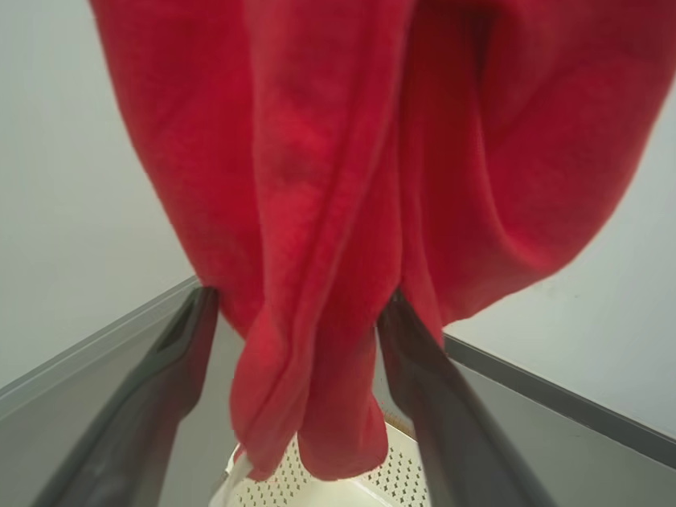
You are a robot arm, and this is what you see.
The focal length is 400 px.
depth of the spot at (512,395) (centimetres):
66.1
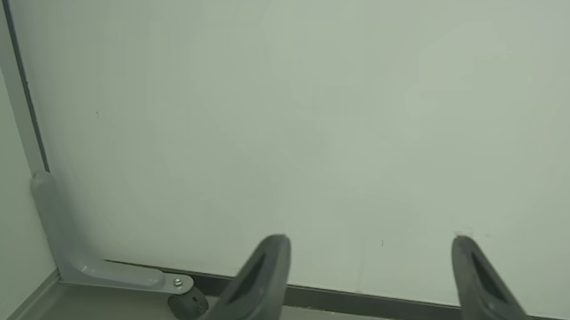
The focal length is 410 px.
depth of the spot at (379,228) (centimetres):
64.3
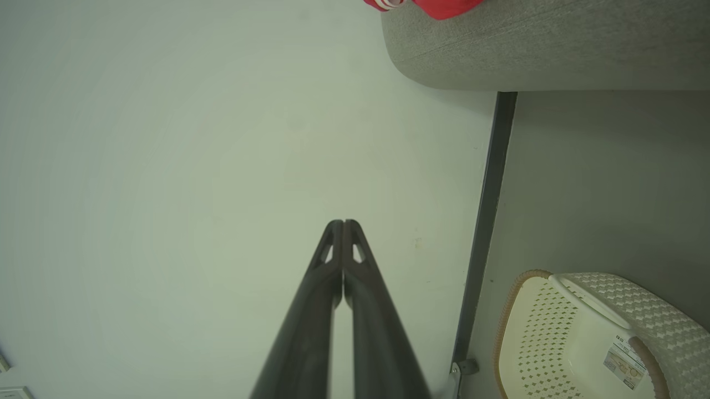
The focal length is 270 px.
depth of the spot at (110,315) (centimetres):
63.2
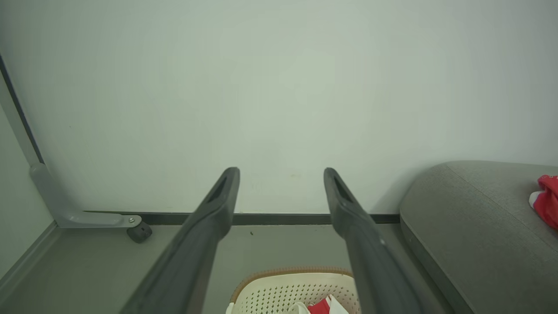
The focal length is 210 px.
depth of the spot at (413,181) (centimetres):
71.6
